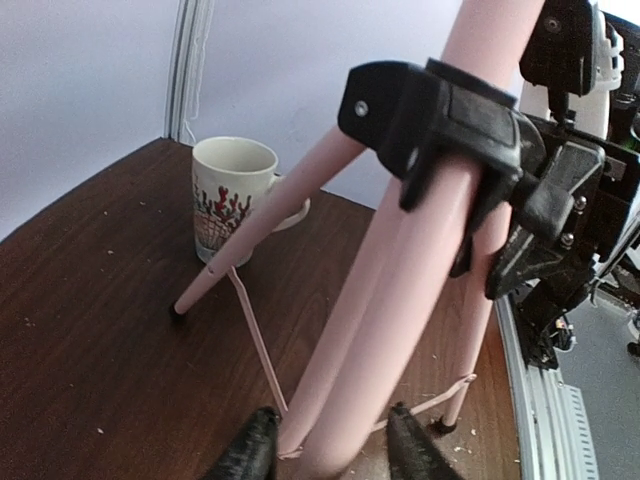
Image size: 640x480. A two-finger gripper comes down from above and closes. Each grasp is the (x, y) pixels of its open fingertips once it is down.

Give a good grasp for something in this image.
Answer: [[245, 356], [276, 346]]

